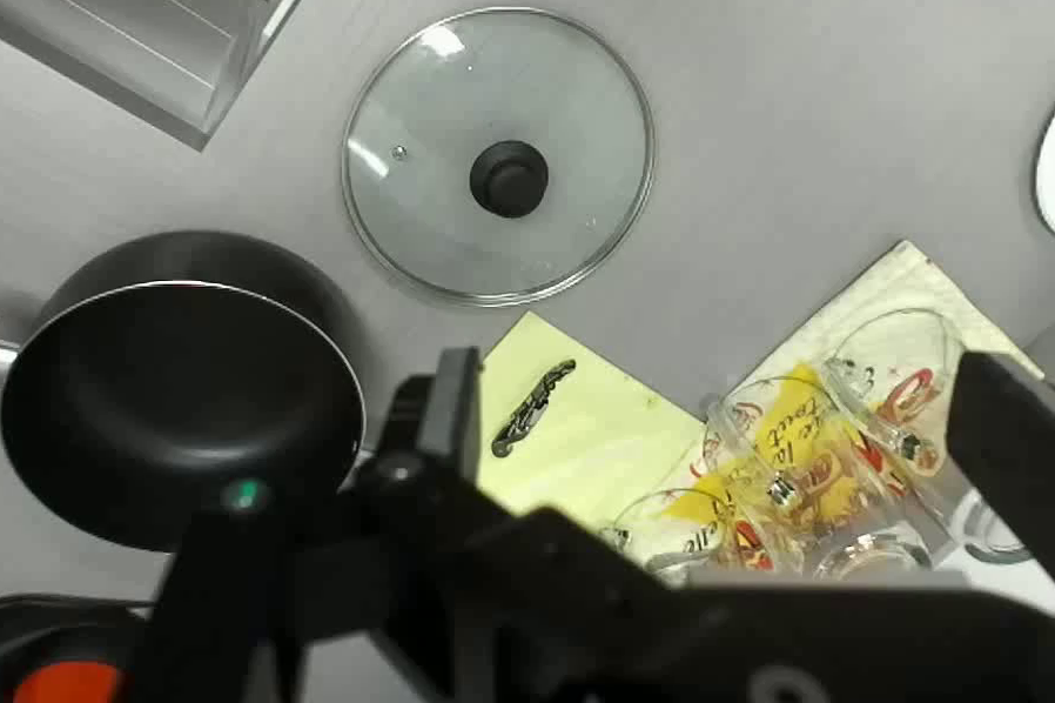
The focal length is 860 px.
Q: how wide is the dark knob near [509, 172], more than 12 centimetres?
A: No
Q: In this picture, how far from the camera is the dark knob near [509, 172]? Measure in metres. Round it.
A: About 0.62 metres.
